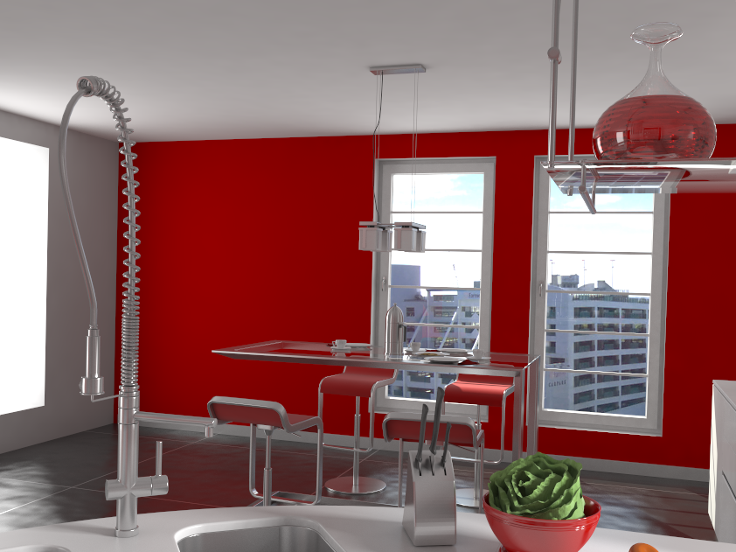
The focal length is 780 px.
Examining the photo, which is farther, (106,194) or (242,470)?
(106,194)

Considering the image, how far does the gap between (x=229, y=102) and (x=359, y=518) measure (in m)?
4.14

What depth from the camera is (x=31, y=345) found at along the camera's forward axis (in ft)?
21.1

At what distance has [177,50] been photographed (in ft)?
13.6

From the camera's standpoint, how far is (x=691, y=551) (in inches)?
62.4

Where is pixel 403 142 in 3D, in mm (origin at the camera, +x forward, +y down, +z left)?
(6353, -1092, -290)

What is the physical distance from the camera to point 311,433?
657 cm

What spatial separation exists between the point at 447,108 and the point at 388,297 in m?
1.81

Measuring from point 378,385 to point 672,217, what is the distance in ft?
8.33

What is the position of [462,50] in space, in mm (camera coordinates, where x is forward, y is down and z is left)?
(3988, -1155, -487)

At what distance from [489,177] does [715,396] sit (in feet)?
8.52

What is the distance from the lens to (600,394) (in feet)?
19.5

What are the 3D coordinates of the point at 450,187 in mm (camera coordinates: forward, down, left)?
(6353, -722, -677)

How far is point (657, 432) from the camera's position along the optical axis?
582cm

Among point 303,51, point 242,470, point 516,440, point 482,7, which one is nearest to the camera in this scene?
point 482,7

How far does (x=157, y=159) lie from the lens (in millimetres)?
7099

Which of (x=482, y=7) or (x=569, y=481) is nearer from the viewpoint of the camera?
(x=569, y=481)

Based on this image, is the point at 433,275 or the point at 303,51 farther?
the point at 433,275

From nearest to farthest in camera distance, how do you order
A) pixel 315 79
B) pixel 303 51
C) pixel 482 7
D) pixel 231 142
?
pixel 482 7 → pixel 303 51 → pixel 315 79 → pixel 231 142

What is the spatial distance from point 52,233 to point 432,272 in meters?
3.14

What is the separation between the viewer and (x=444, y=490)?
1603 millimetres

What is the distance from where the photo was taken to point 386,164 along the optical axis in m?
6.51

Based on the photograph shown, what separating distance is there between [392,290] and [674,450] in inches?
99.0
